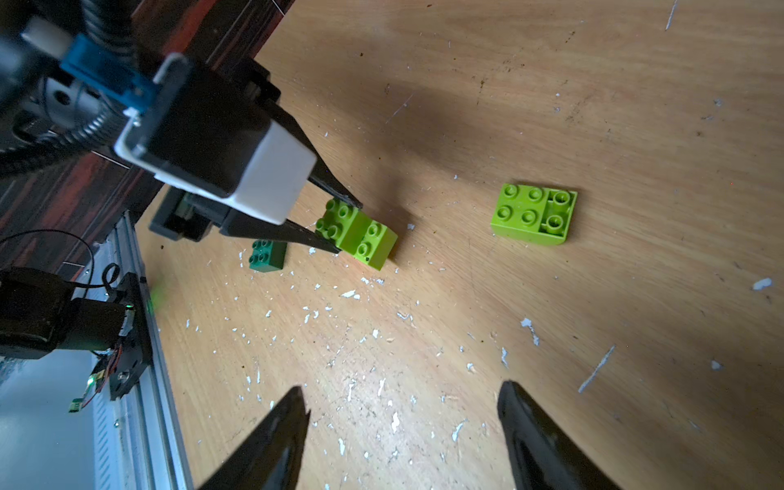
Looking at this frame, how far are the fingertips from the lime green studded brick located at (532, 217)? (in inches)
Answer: 5.6 inches
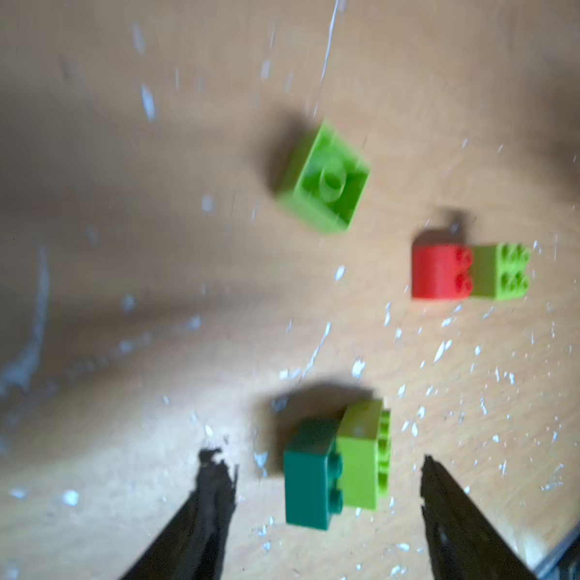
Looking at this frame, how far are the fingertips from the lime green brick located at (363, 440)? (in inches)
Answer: 2.3 inches
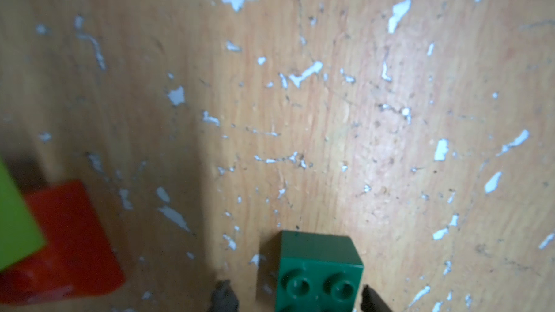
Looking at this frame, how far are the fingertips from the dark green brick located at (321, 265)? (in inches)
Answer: 1.2 inches
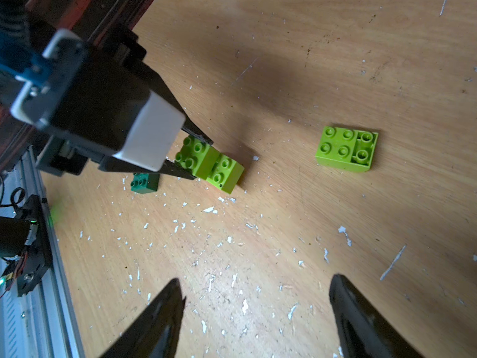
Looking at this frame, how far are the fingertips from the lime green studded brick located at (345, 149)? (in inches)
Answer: 5.7 inches
